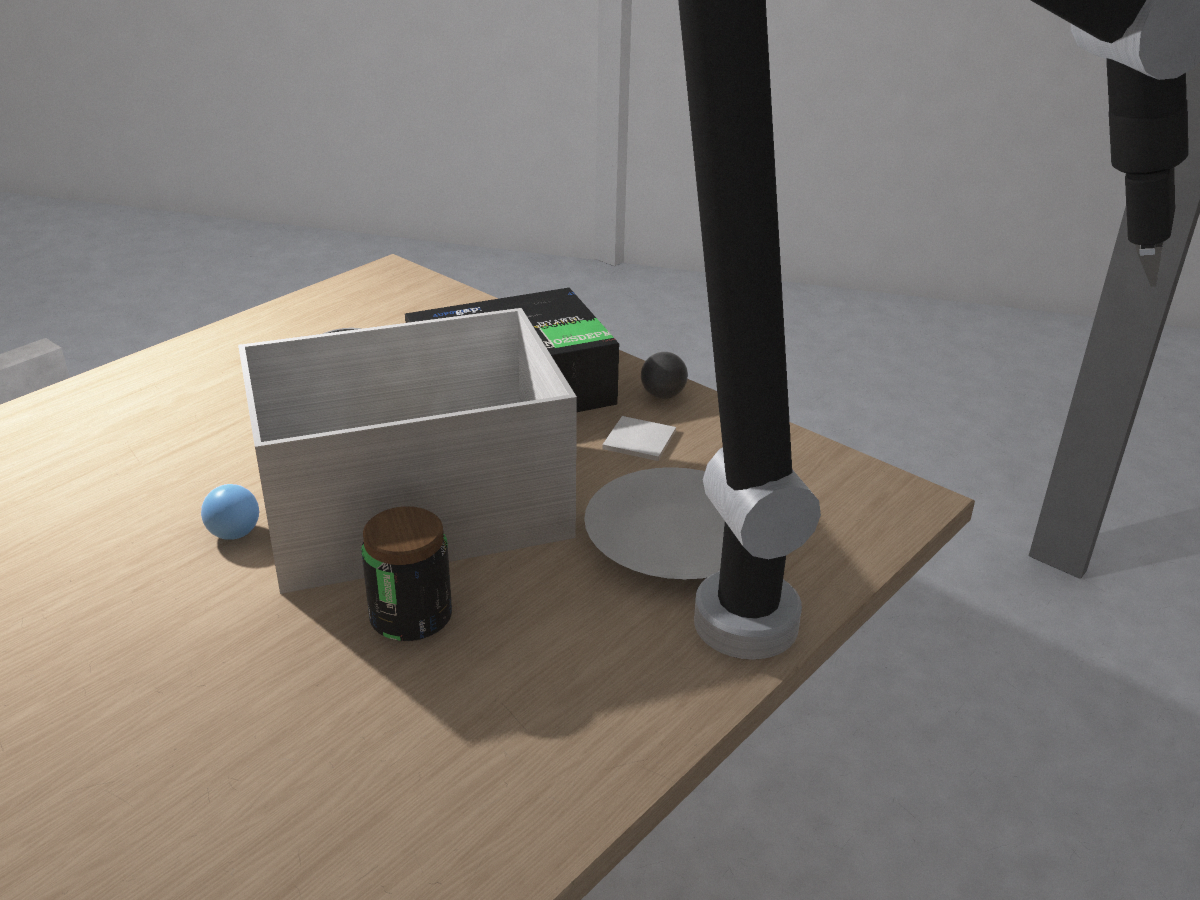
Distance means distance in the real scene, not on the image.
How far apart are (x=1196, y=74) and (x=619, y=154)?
1.889m

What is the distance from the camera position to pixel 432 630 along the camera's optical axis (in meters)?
1.072

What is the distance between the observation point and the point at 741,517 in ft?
3.203

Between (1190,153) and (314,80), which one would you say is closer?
(1190,153)

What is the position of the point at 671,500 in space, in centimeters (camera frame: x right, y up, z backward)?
(7.7, -5.5, -126.0)

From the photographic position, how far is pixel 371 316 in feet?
5.335

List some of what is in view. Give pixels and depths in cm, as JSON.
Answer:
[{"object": "ball", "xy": [230, 511], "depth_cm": 116.4}]

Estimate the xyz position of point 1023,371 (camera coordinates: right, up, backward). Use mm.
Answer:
(1166, 216, -3210)

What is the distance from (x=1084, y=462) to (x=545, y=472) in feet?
5.139

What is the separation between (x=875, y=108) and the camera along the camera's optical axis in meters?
3.327

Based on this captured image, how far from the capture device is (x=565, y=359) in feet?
4.505

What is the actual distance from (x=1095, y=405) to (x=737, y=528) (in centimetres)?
155.2

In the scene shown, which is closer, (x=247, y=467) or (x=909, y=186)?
(x=247, y=467)

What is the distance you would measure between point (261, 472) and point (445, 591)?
0.198 metres

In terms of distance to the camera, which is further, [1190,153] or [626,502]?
[1190,153]

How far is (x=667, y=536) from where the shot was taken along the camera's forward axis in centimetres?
120.9

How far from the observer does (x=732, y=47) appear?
761 millimetres

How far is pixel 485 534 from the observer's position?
1.171m
